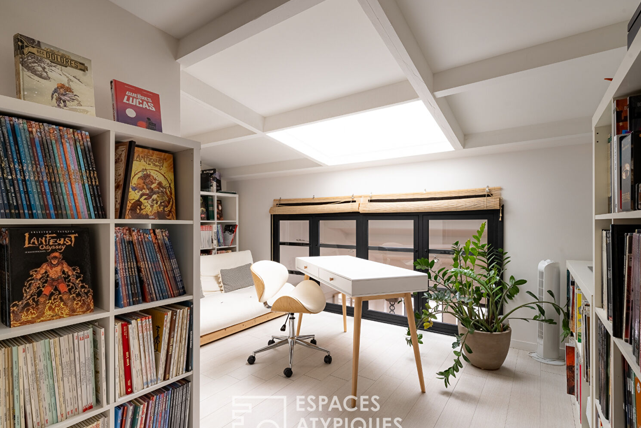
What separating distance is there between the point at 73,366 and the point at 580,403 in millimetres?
2526

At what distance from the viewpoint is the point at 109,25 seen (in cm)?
156

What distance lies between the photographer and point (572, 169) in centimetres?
299

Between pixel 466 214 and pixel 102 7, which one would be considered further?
pixel 466 214

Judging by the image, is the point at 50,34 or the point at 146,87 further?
the point at 146,87

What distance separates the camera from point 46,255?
1163 mm

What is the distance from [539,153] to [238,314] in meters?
3.47

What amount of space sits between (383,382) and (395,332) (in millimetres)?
1189

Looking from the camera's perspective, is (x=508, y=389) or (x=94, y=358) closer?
(x=94, y=358)

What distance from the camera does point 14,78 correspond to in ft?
4.17

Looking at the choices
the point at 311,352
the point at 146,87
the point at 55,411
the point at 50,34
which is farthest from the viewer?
the point at 311,352

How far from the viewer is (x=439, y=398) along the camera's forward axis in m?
2.30

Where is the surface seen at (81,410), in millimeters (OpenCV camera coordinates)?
(-908, 746, 1218)

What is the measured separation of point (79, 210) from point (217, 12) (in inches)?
44.6

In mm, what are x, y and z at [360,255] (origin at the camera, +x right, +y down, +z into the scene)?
(518, 549, 4240)

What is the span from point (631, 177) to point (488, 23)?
3.65ft

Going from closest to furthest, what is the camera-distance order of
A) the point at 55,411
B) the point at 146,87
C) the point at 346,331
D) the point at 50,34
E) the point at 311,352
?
1. the point at 55,411
2. the point at 50,34
3. the point at 146,87
4. the point at 311,352
5. the point at 346,331

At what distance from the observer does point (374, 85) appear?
7.50ft

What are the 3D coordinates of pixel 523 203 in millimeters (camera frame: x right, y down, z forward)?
(1979, -99, 3208)

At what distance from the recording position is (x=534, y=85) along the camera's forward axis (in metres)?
2.23

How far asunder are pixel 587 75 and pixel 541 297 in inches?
73.3

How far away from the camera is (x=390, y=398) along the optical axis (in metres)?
2.29

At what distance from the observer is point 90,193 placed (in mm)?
1270
